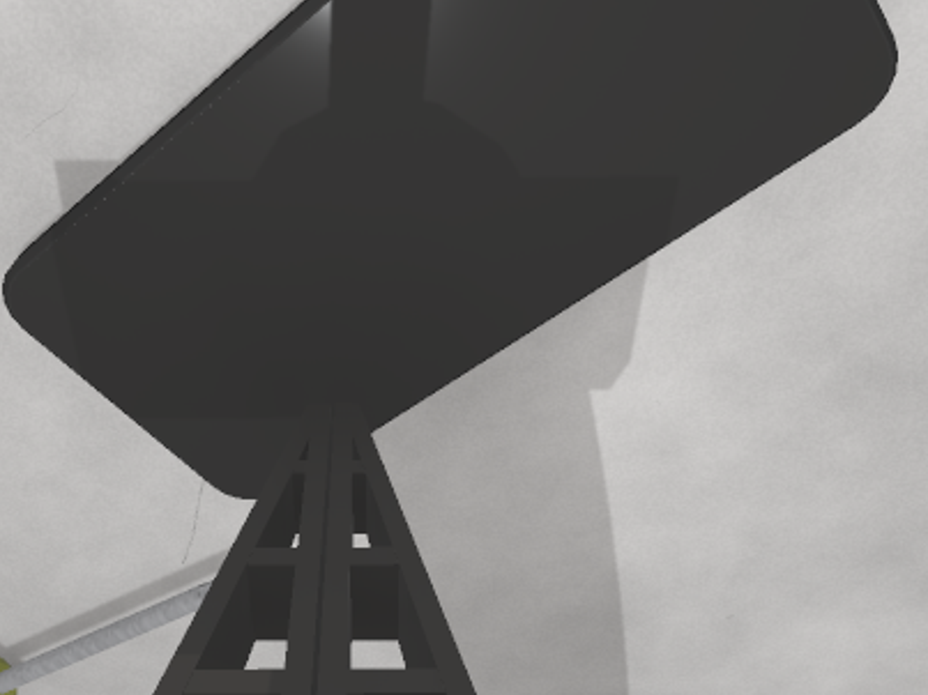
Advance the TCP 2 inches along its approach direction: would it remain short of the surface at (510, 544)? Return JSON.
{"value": false}
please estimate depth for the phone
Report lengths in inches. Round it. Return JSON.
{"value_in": 5}
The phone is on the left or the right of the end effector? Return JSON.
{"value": "right"}
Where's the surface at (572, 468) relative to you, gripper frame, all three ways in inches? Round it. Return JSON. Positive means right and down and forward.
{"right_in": 2, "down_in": 1, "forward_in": 1}
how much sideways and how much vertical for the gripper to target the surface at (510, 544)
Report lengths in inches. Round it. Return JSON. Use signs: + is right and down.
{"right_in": 2, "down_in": 2}
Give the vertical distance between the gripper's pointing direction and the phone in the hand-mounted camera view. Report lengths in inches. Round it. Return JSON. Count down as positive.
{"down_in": -2}
